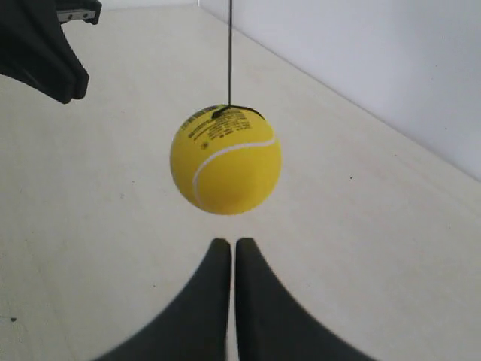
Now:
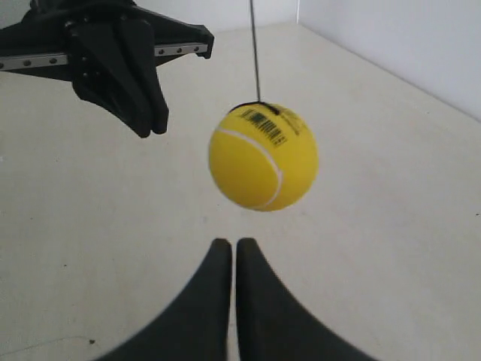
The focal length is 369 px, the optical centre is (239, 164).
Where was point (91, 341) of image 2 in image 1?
[12, 319]
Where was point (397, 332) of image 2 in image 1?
[296, 276]
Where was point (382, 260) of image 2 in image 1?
[282, 221]
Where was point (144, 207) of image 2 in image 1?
[54, 188]
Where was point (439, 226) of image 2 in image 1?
[325, 190]
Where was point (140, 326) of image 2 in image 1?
[65, 300]
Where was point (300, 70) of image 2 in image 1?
[203, 53]
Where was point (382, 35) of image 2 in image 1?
[276, 24]
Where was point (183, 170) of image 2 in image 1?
[92, 150]
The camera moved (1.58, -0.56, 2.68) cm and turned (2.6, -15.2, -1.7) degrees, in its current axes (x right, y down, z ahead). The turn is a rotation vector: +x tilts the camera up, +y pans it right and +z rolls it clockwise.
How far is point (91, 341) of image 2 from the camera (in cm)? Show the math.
Match in image 1: (12, 319)
Lens distortion: small
Corrected for the turn = (12, 319) rotated by (-2.6, 15.2, 1.7) degrees = (124, 315)
Parallax in x = 124 - 91 = 33 px
Pixels from centre = 124 - 239 = -115 px
Depth = (focal length × move right - pixels from centre × move ahead) / parallax = (369 × 1.58 - (-115) × 2.68) / 33 = (583.02 - (-308.2)) / 33 = 891.22 / 33 = 27.0 cm
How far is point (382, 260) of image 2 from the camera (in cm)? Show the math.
Match in image 1: (282, 221)
Lens distortion: small
Corrected for the turn = (282, 221) rotated by (-2.6, 15.2, 1.7) degrees = (386, 246)
Parallax in y = 246 - 260 = -14 px
Pixels from centre = 246 - 164 = 82 px
Depth = (focal length × move down - pixels from centre × move ahead) / parallax = (369 × (-0.56) - 82 × 2.68) / (-14) = (-206.64 - 219.76) / (-14) = -426.4 / (-14) = 30.5 cm
